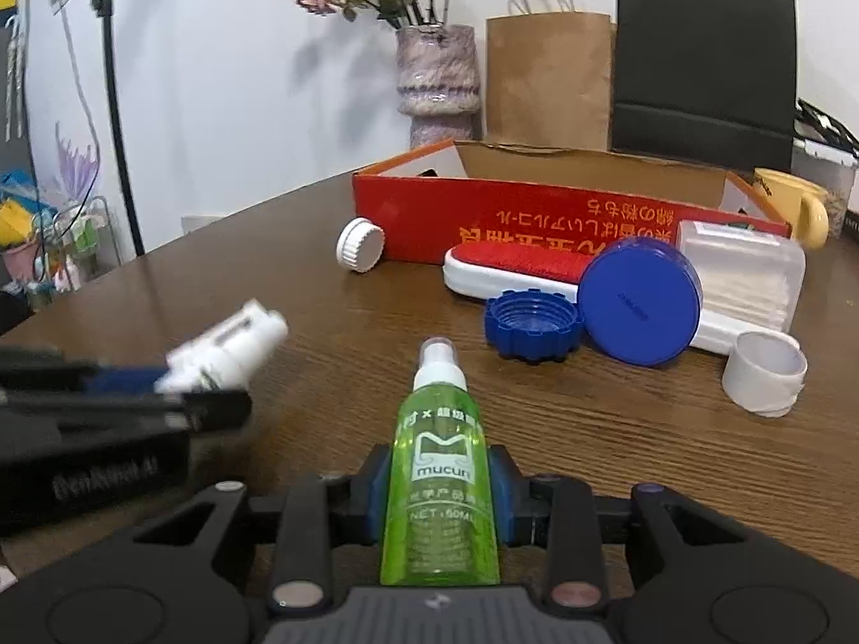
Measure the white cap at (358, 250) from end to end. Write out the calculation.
True size ≈ 3.9 cm
Endpoints: (350, 270), (370, 222)
Size in pixels = √((370 - 350)² + (270 - 222)²) = 52 px
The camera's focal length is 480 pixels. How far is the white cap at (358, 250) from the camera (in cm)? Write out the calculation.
Depth = focal length · true size / size in pixels = 480 · 3.9 / 52 = 36.0 cm
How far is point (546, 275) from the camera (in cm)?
27.6
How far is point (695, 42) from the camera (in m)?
0.448
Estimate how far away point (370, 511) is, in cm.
9.4
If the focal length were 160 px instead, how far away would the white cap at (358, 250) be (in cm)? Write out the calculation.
Depth = focal length · true size / size in pixels = 160 · 3.9 / 52 = 12.0 cm
